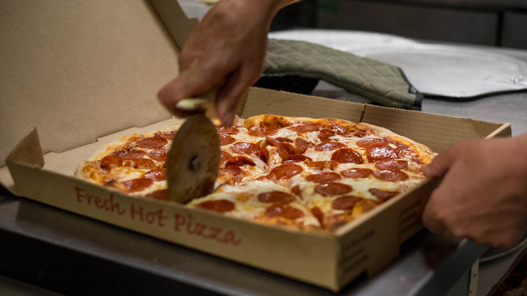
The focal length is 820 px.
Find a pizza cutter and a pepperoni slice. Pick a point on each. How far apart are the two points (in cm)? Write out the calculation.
Pizza cutter: at (194, 152), depth ~ 80.9 cm
Pepperoni slice: at (217, 205), depth ~ 79.5 cm
Difference across the image ~ 5.6 cm
Depth difference = 80.9 - 79.5 = 1.4 cm
Distance = sqrt(difference across the image**2 + depth difference**2) = sqrt(5.6**2 + 1.4**2) = 5.8 cm
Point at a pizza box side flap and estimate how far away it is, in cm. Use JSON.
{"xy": [186, 226], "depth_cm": 73.7}
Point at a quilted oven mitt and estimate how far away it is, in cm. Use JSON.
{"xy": [341, 71], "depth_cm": 125.7}
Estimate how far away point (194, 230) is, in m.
0.734
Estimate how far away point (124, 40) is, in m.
1.194
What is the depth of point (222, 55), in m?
0.833
